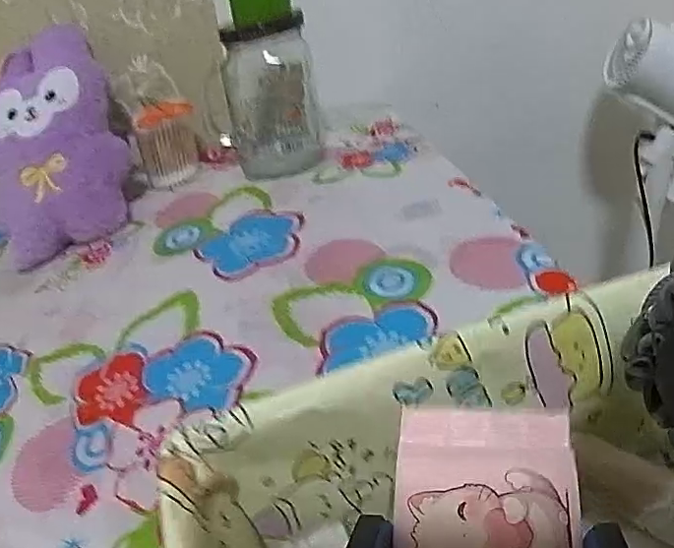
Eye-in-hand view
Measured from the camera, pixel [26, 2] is 51cm away.
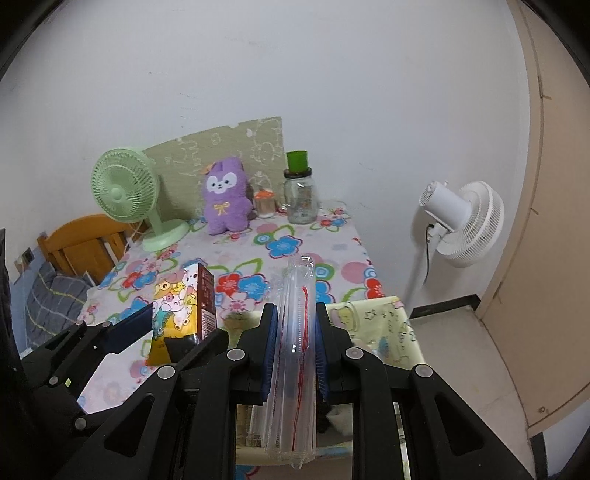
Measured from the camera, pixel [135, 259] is 56cm away.
